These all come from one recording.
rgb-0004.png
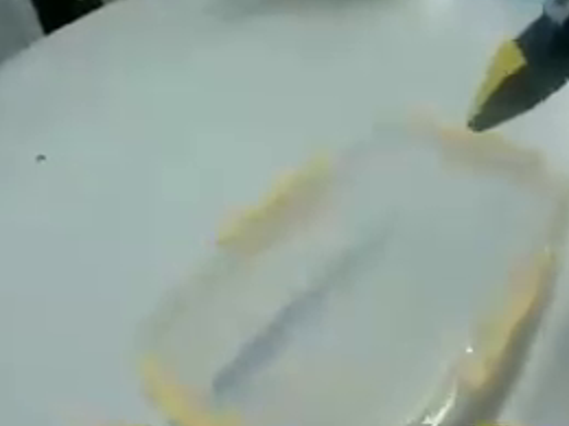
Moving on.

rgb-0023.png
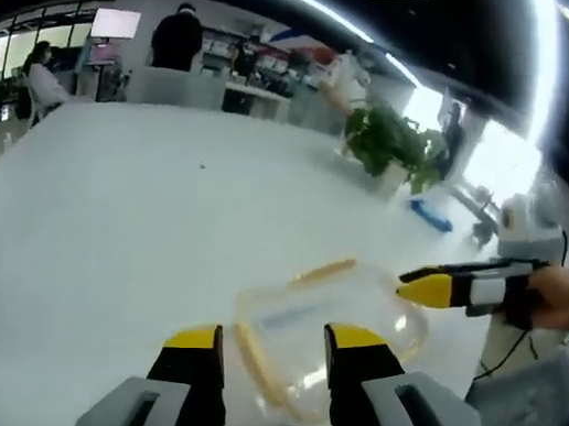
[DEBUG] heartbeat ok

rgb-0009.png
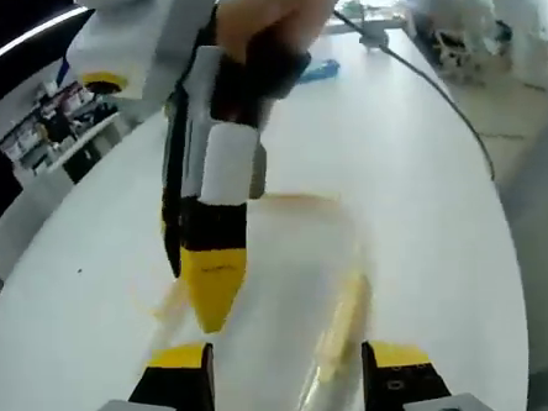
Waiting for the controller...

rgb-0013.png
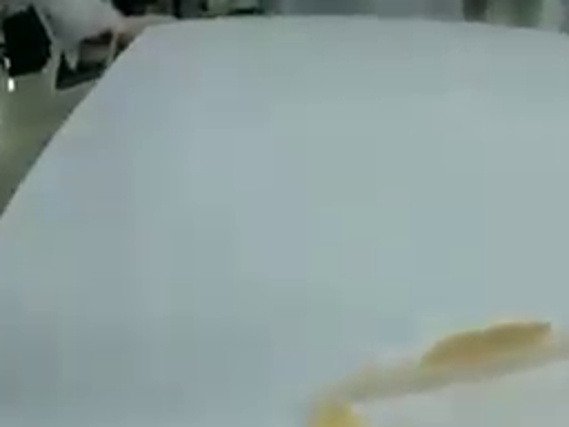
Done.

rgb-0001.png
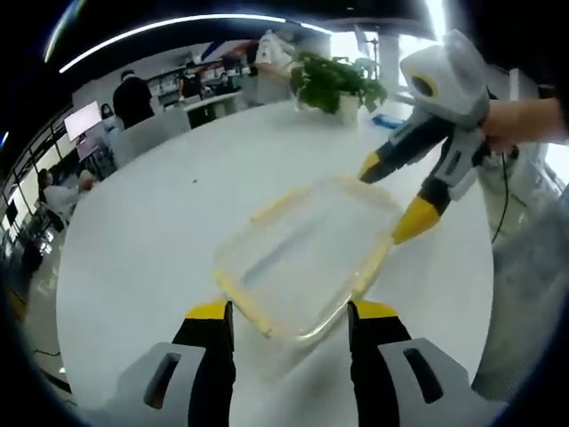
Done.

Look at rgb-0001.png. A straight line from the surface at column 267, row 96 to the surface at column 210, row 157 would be 117.3 centimeters long.
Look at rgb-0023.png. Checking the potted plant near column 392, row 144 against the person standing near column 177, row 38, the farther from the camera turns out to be the person standing.
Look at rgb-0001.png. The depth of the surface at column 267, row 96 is 133.2 centimeters.
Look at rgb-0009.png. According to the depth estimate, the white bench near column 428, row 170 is 26.8 centimeters from the camera.
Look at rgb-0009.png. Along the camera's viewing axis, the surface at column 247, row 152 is 9.8 centimeters out.
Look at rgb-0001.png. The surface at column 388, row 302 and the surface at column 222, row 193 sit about 32.1 centimeters from each other.
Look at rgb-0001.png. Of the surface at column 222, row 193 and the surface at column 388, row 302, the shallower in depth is the surface at column 388, row 302.
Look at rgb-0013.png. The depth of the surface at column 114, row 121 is 51.4 centimeters.
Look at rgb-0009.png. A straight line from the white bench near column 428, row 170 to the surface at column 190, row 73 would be 27.6 centimeters long.
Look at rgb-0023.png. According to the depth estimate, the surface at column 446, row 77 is 340.2 centimeters from the camera.
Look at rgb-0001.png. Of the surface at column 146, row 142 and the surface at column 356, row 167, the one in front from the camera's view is the surface at column 356, row 167.
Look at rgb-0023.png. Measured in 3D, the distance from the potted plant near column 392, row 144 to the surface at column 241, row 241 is 55.6 centimeters.
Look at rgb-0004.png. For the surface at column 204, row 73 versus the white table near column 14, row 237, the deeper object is the surface at column 204, row 73.
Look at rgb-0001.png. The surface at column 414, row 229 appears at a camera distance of 13.1 centimeters.
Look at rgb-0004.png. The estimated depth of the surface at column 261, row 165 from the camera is 34.6 centimeters.
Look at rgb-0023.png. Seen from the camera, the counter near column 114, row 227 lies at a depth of 23.7 centimeters.
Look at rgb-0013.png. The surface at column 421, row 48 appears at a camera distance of 76.2 centimeters.
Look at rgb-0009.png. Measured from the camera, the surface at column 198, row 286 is 10.5 centimeters away.
